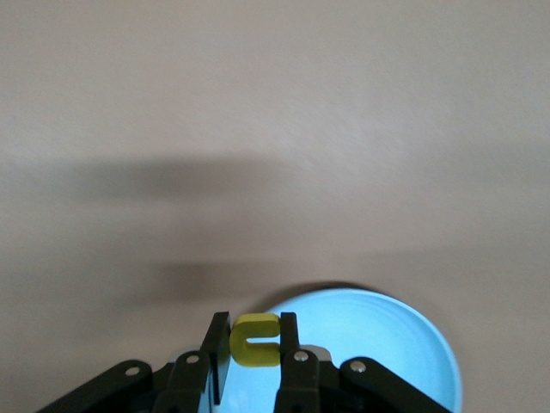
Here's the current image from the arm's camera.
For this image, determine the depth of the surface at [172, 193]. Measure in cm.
25.7
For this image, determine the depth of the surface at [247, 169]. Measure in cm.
25.7
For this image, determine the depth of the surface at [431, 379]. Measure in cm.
27.6
